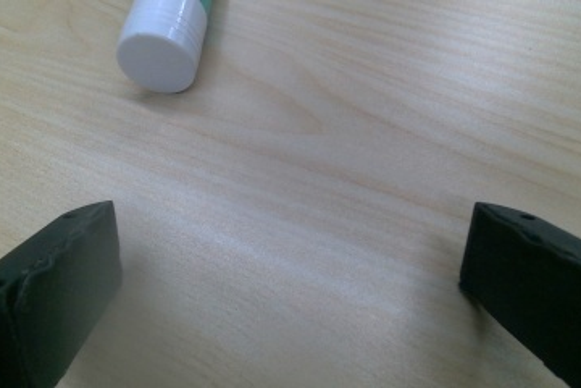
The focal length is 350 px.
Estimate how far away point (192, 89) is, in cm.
12.8
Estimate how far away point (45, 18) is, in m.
0.145
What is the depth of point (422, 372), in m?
0.087
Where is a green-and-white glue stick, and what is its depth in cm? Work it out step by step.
Position in the image: (165, 25)
Edge pixels: (122, 33), (201, 49)
Size in pixels = √((201 - 122)² + (49 - 33)²) = 81 px
True size ≈ 2.5 cm
Depth = focal length · true size / size in pixels = 350 · 2.5 / 81 = 10.8 cm
